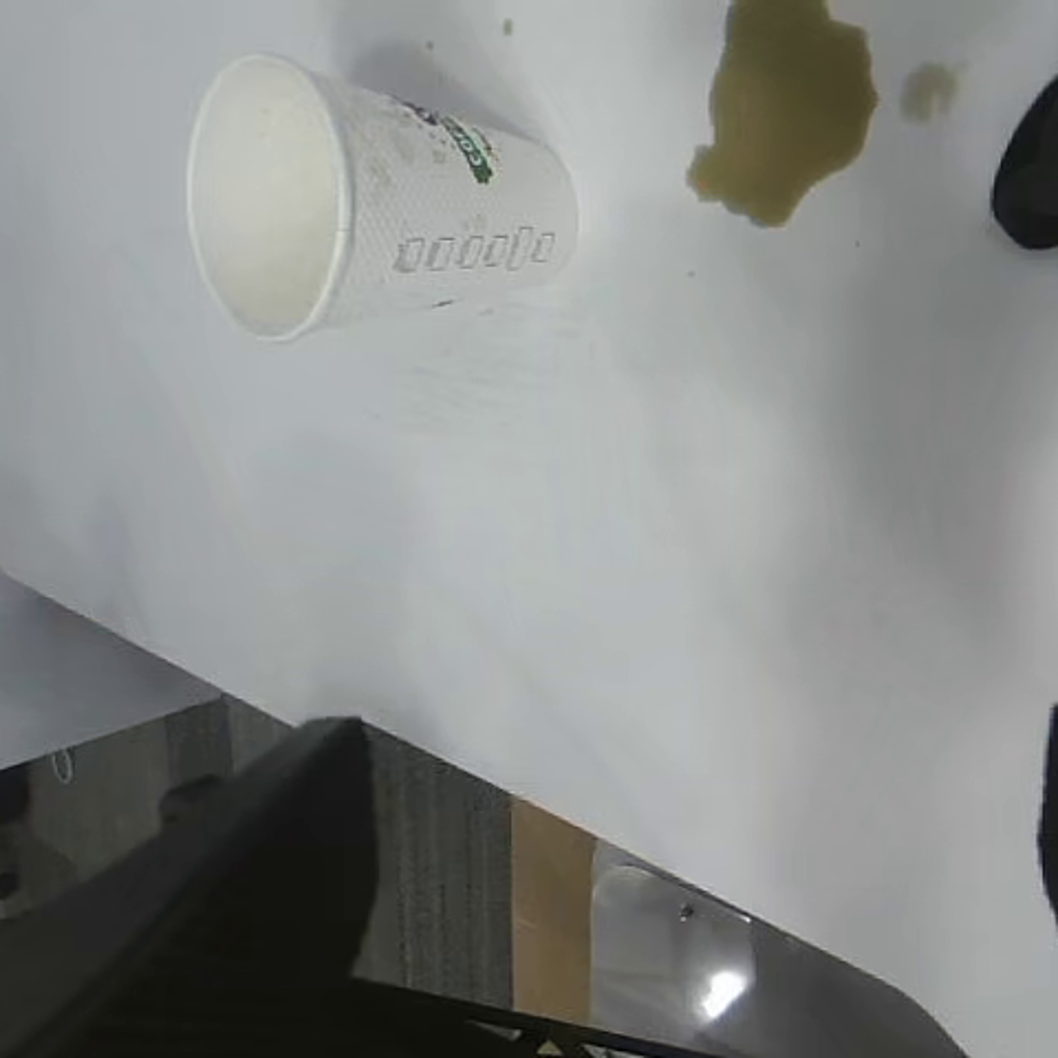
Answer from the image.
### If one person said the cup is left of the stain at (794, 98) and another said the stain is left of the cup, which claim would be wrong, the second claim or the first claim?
the second claim

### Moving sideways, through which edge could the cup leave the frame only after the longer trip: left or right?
right

